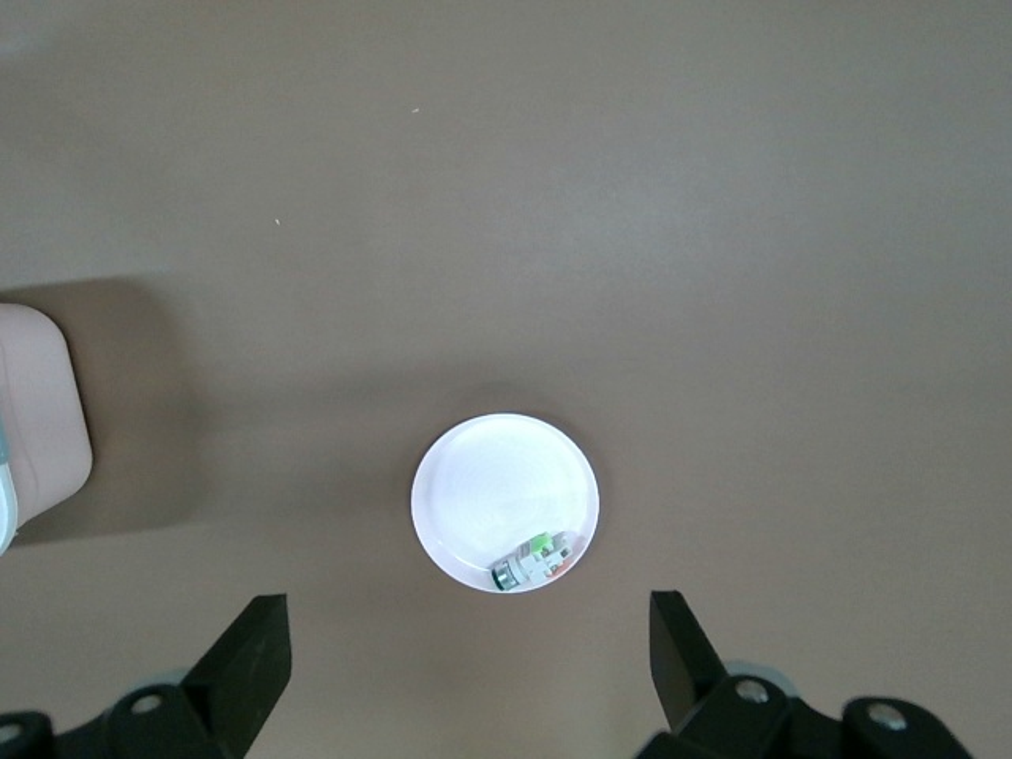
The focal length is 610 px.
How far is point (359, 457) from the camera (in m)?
0.615
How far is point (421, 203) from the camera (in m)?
0.576
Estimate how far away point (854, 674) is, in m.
0.638
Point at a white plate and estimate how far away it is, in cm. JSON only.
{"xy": [503, 481], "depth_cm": 61.0}
